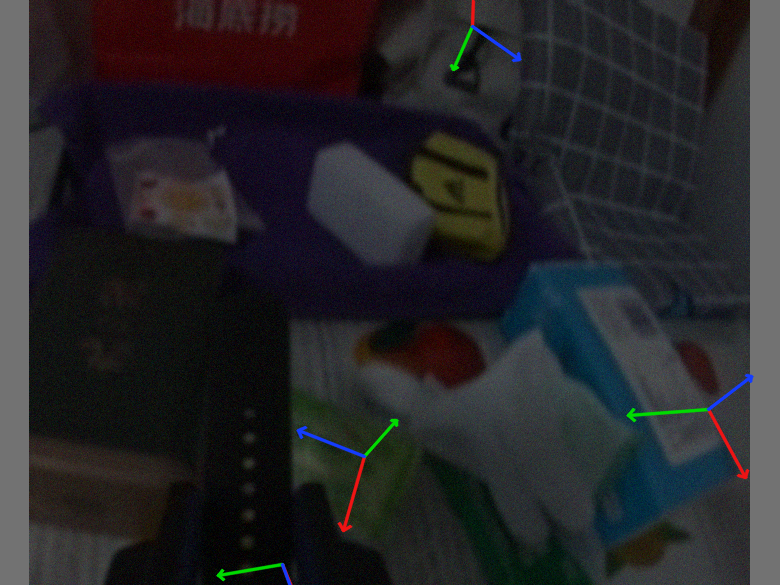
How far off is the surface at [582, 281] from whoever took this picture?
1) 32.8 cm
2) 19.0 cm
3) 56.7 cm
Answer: 1
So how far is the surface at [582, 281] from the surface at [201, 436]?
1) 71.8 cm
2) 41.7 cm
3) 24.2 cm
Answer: 3
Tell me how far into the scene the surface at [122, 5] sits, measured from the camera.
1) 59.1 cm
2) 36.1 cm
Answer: 2
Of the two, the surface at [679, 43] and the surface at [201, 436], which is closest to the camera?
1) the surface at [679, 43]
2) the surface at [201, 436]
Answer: 2
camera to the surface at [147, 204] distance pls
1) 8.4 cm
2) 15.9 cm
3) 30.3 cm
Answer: 3
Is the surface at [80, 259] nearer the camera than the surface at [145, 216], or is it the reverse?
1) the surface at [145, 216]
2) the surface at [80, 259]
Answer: 2
